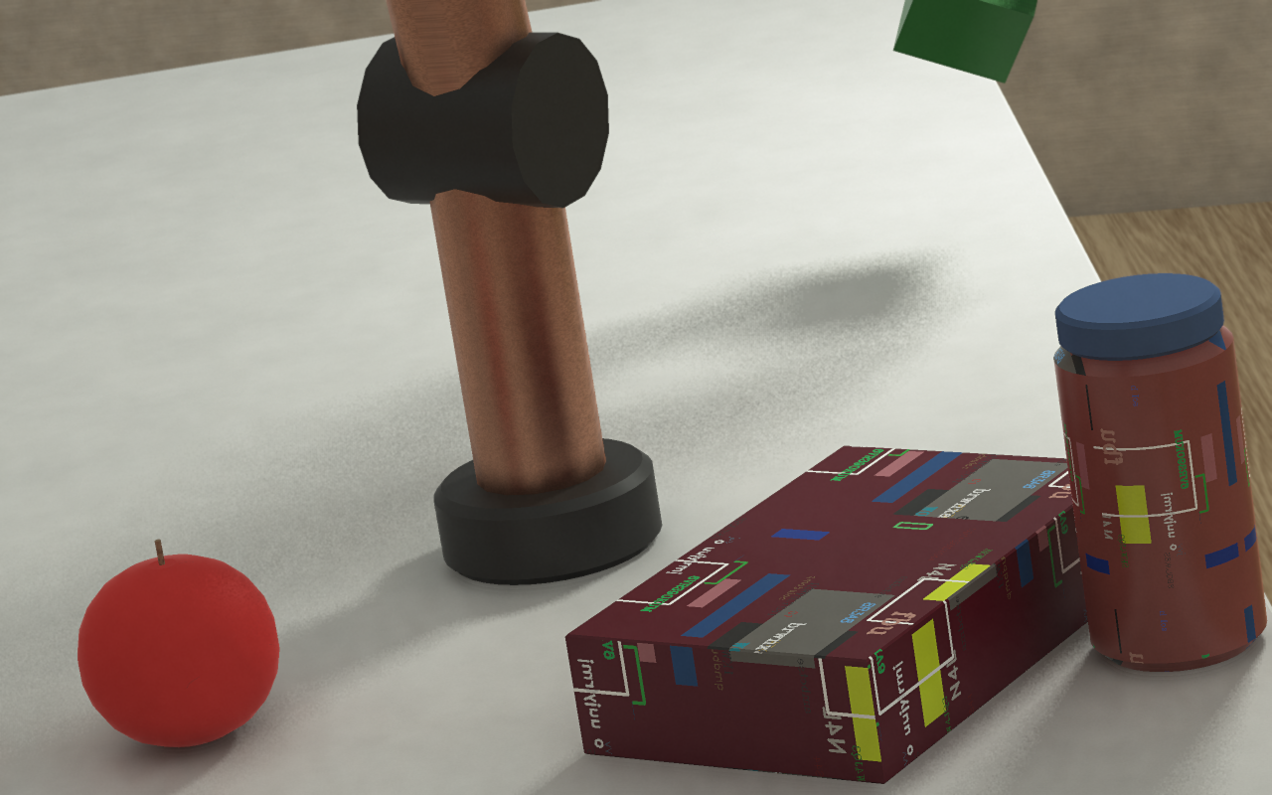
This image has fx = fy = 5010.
[INFO] camera depth of the surface at (168, 573): 6.5 ft
[INFO] camera depth of the jar at (1159, 472): 6.2 ft
[INFO] camera depth of the box at (839, 618): 6.2 ft
[INFO] distance the jar at (1159, 472) to the box at (839, 618): 0.4 ft
[INFO] lens-to-surface at (632, 610) distance: 6.4 ft
[INFO] estimated depth of the surface at (547, 79): 6.8 ft
[INFO] farther from camera (the surface at (1043, 188) vs the surface at (698, 710)): the surface at (1043, 188)
[INFO] depth at the surface at (557, 517): 7.0 ft
